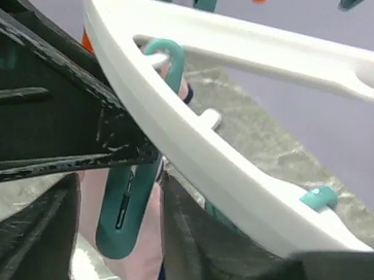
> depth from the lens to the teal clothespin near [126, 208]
140 mm.
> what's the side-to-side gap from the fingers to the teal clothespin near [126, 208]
Right by 3 mm.
